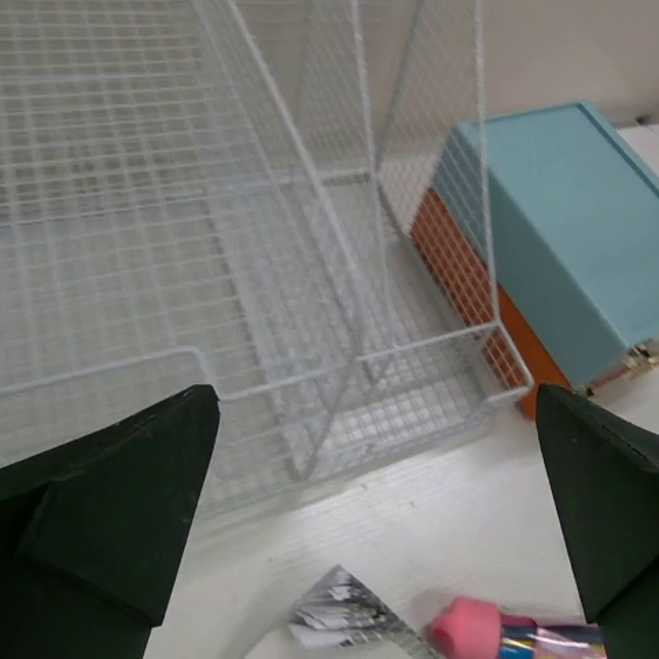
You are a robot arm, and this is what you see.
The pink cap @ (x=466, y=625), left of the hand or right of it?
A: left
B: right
B
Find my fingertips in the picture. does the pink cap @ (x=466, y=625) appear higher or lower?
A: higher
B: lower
B
